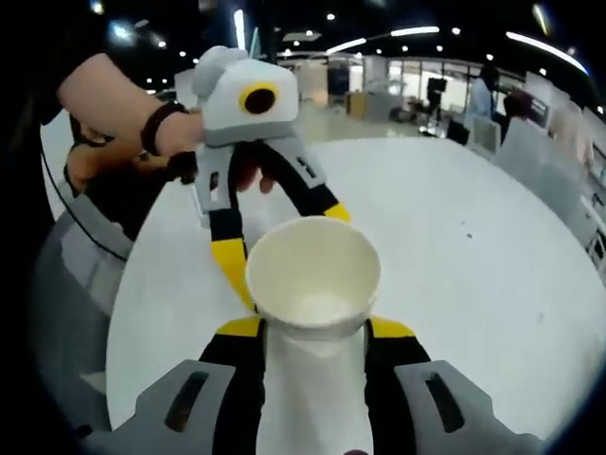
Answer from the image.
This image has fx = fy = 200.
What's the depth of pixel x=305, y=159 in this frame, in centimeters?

16.6 cm

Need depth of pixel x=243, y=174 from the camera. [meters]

0.181 m

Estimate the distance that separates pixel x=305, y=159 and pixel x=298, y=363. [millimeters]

182 mm

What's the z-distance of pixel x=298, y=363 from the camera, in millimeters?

153 mm

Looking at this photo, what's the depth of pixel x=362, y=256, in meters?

0.112 m

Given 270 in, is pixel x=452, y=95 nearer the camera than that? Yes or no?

yes

